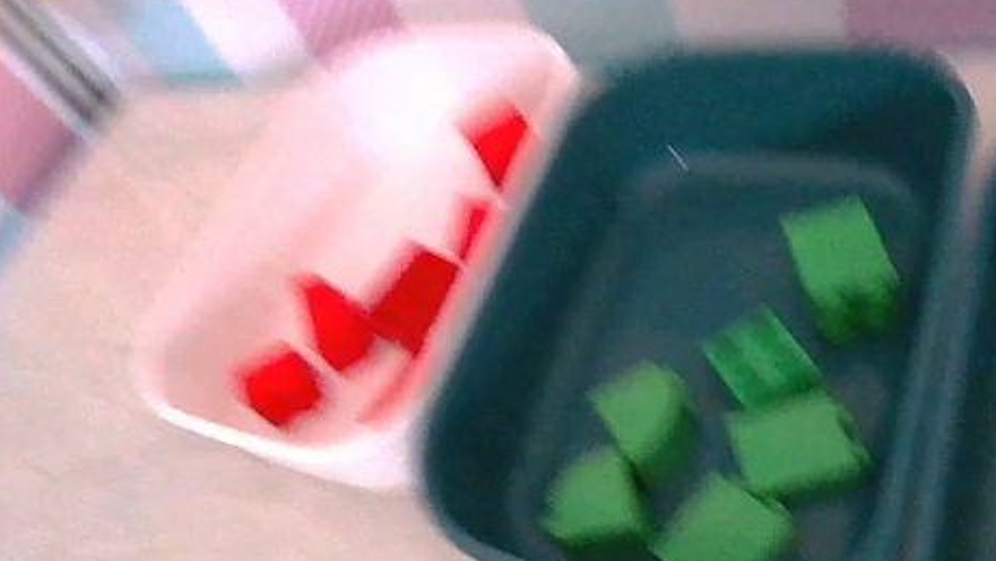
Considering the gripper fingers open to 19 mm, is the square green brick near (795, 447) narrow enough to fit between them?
No
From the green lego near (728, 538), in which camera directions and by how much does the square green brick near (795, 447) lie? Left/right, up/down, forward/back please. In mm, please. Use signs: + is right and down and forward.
27, -31, 8
